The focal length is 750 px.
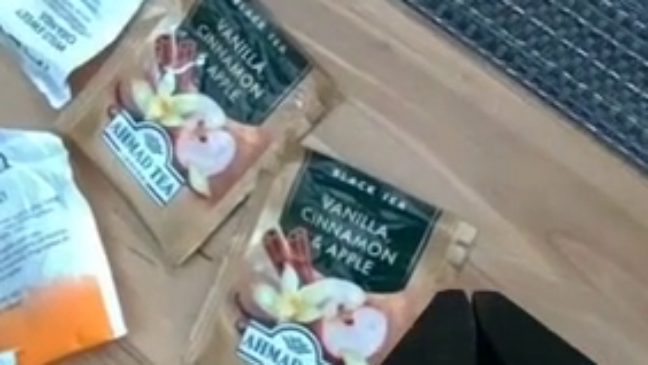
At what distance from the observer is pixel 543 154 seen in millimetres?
194

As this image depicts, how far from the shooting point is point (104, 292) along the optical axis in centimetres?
24.4

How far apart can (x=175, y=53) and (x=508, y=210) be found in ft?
0.38

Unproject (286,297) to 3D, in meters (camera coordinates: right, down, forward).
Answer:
(-0.011, 0.034, 0.223)

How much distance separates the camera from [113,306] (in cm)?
24.3

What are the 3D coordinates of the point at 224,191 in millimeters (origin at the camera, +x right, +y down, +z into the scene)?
(-30, 3, 231)

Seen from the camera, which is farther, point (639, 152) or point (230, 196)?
point (230, 196)

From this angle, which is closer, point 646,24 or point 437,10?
point 646,24

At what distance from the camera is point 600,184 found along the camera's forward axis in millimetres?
188

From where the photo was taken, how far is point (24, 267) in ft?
0.84

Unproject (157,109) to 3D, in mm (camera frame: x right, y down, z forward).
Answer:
(-51, -23, 240)

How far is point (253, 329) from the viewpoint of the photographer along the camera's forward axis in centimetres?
22.6

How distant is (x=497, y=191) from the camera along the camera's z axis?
199 millimetres

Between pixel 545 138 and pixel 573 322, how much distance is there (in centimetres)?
4.9

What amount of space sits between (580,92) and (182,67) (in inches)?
4.75

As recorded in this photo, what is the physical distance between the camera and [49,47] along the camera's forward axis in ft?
0.84

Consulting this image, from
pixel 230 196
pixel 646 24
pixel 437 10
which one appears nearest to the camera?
pixel 646 24

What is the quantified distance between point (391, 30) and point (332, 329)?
0.09 m

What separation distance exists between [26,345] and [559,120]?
18.6cm

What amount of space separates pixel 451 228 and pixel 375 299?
3.0 centimetres

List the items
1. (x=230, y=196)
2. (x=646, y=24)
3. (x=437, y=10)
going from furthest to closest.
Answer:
(x=230, y=196)
(x=437, y=10)
(x=646, y=24)

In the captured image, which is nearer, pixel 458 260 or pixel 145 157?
pixel 458 260

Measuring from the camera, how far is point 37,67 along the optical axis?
0.848 ft
